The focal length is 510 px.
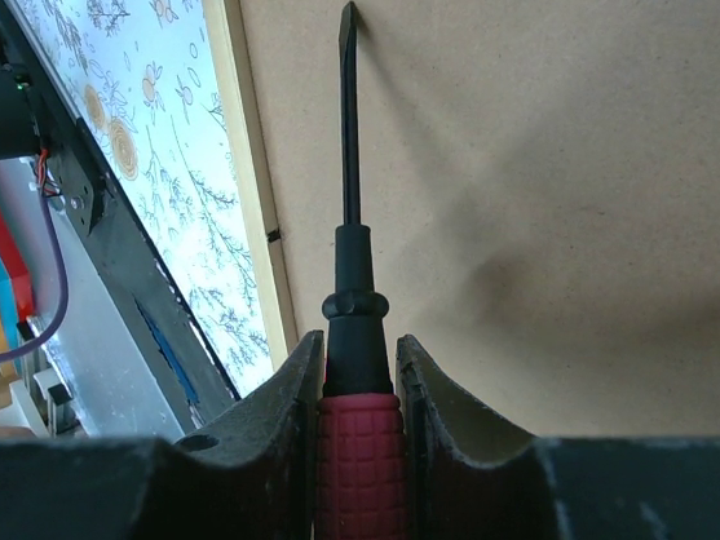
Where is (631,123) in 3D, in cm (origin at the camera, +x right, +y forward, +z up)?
(5.6, 10.4, 3.0)

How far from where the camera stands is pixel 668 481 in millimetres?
32

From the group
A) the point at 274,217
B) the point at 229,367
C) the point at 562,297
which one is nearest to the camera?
the point at 562,297

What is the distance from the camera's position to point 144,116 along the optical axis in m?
0.284

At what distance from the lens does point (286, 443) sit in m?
0.075

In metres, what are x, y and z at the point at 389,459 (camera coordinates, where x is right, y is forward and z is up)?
(0.006, 0.107, -0.041)

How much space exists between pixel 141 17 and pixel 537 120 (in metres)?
0.220

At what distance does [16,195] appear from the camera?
551mm

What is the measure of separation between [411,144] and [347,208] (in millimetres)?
31

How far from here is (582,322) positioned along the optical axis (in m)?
0.125

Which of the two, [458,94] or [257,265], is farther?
[257,265]

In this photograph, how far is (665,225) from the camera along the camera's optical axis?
10.5 cm

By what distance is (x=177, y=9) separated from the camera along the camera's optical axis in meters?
0.227

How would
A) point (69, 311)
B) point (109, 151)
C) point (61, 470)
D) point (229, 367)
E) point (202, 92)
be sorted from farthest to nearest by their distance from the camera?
point (69, 311) > point (109, 151) > point (229, 367) > point (202, 92) > point (61, 470)

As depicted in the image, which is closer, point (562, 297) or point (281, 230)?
point (562, 297)

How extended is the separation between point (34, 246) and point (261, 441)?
0.605 m

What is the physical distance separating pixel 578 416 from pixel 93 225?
0.375 meters

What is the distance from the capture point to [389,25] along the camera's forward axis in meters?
0.138

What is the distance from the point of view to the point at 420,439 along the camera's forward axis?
3.64 inches

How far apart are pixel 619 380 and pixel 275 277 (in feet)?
0.440

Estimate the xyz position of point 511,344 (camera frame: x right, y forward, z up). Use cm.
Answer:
(4.3, 14.2, -2.1)

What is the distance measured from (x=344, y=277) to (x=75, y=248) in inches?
16.51

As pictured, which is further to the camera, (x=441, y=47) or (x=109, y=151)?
(x=109, y=151)
